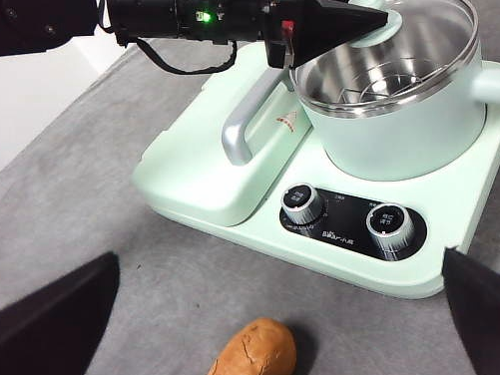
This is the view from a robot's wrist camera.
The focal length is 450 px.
Were the lid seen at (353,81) and the potato swapped, would the camera then see the lid to the left or right of the potato?
left
Suppose the camera were aimed squarely at the lid. Which way, left or right, should it pan to center the potato?
left
